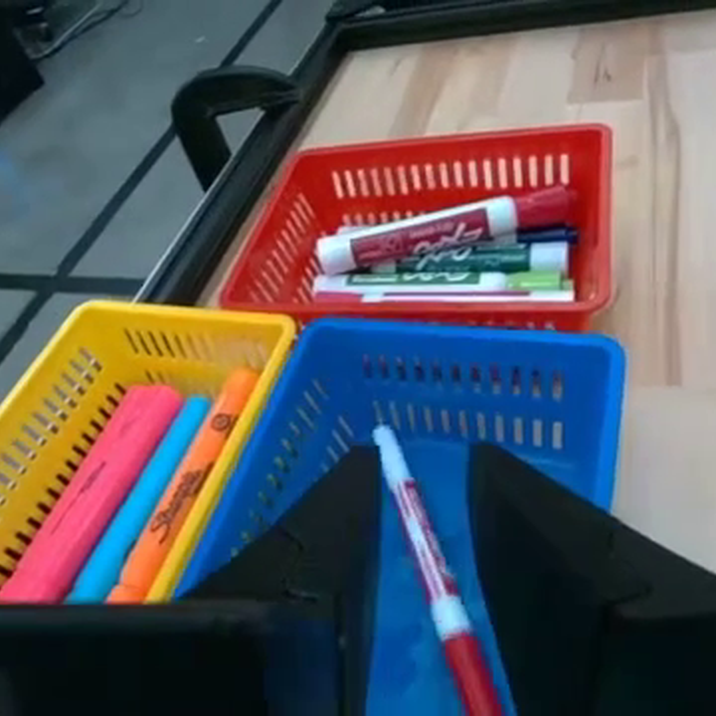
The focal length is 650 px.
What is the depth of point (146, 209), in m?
2.103
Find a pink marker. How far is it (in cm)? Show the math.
Location: (474, 221)
Edges: (319, 258), (574, 200)
Apparent size = sqrt((574 - 319)**2 + (258 - 200)**2) = 262 px
Real size ~ 11.9 cm
Depth = focal length * real size / apparent size = 650 * 11.9 / 262 = 29.5 cm
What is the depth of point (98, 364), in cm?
29.2
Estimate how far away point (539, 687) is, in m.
0.076
